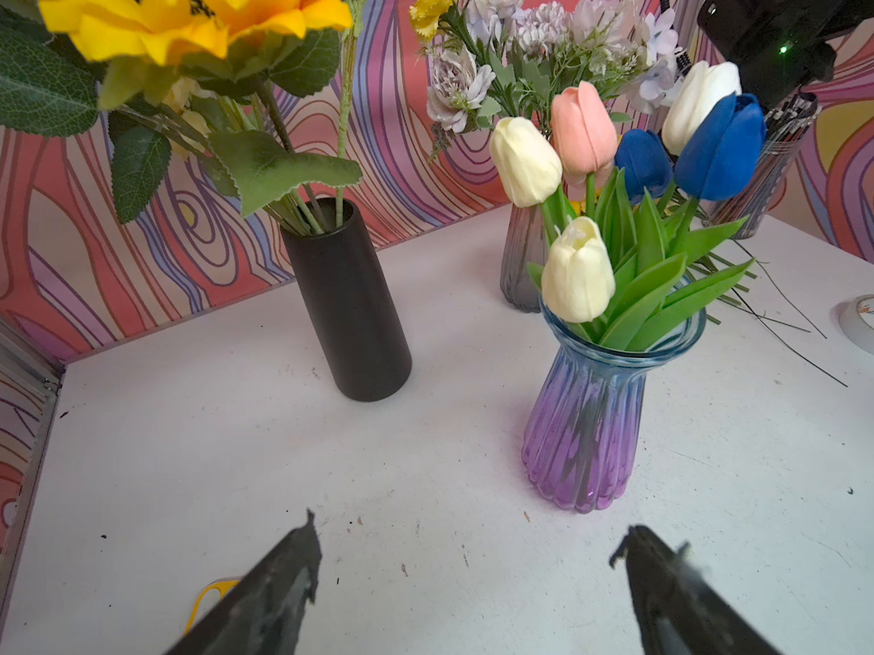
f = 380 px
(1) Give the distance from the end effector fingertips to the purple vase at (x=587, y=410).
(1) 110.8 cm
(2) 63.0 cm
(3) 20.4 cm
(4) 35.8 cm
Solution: (3) 20.4 cm
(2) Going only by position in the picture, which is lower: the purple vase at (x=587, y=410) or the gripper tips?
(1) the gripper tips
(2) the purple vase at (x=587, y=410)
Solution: (1) the gripper tips
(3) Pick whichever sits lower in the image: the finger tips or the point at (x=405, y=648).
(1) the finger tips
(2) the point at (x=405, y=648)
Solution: (2) the point at (x=405, y=648)
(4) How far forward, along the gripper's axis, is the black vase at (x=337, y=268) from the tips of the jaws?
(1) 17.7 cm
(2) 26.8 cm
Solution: (2) 26.8 cm
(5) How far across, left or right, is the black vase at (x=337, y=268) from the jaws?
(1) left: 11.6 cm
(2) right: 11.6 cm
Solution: (1) left: 11.6 cm
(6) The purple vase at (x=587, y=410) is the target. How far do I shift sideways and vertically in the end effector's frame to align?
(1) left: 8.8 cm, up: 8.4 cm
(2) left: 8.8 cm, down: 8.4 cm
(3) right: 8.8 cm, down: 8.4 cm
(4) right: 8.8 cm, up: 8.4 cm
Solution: (3) right: 8.8 cm, down: 8.4 cm
